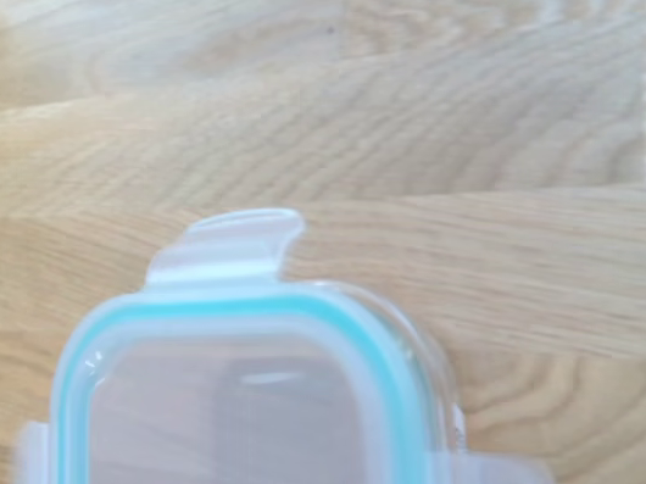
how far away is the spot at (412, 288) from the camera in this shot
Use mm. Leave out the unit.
244

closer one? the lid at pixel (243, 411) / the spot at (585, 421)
spot at (585, 421)

